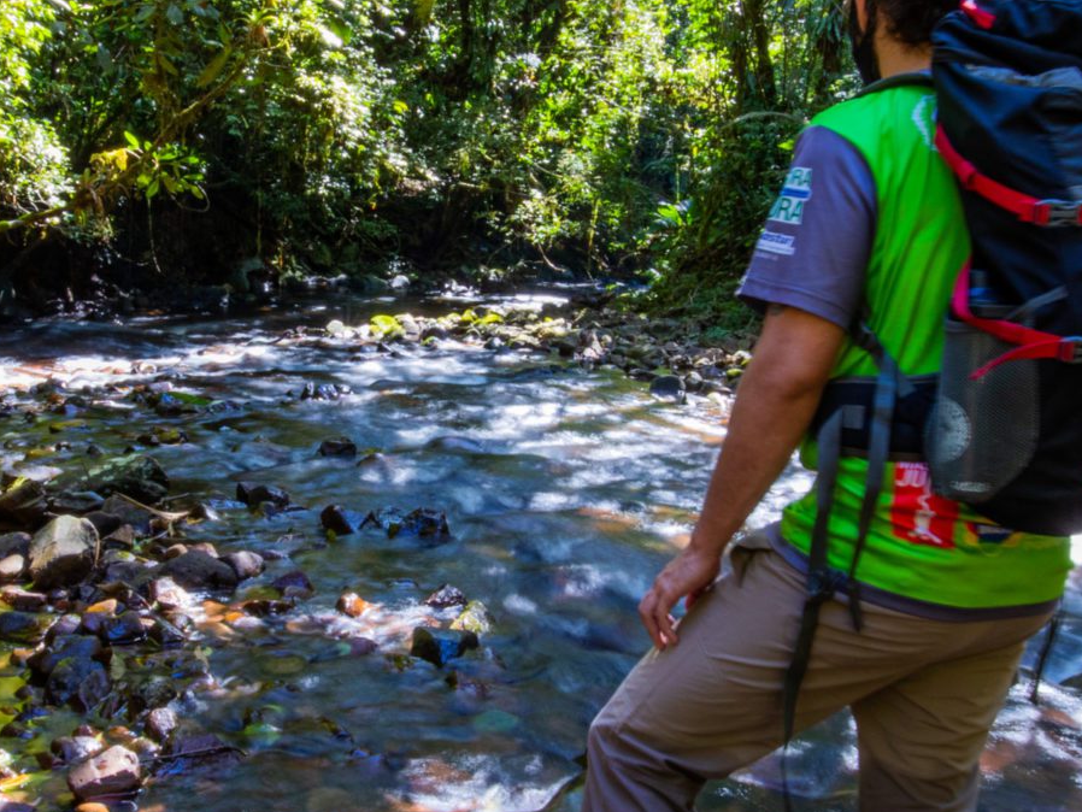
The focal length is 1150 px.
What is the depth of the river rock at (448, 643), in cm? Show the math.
Edge pixels: (411, 636), (478, 643)
Actual size ≈ 30.2 cm
Size in pixels = √((478 − 411)² + (643 − 636)²) = 67 px
Distance from the camera = focal length × actual size ÷ size in pixels = 1150 × 30.2 ÷ 67 = 518.4 cm
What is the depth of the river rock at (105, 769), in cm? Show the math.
Edge pixels: (67, 774), (142, 774)
Actual size ≈ 25.6 cm
Size in pixels = 142 − 67 = 75 px
Distance from the camera = focal length × actual size ÷ size in pixels = 1150 × 25.6 ÷ 75 = 392.5 cm
